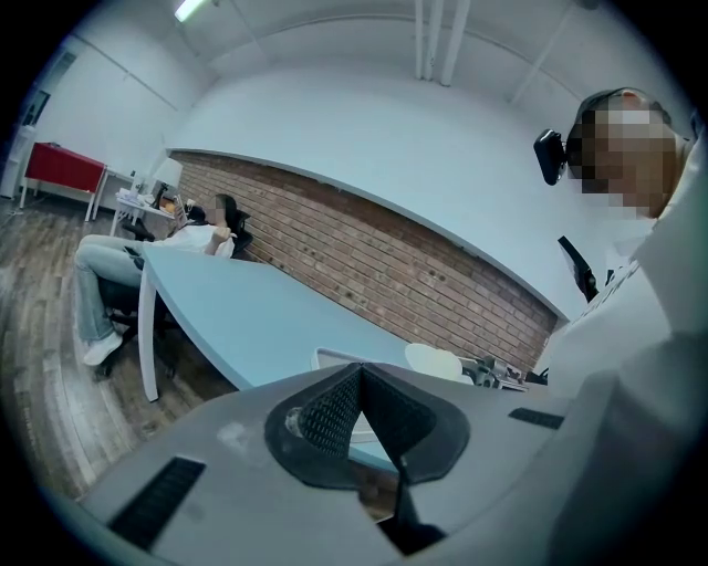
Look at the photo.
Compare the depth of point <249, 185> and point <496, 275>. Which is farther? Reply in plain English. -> Point <249, 185> is farther.
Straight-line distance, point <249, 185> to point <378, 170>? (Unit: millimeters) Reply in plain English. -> roughly 1068 millimetres
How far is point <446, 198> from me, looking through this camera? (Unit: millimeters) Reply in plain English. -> Somewhere near 822 millimetres.
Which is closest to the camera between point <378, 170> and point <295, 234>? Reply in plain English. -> Closer: point <378, 170>
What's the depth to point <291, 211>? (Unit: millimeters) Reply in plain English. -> It's roughly 1076 millimetres from the lens.
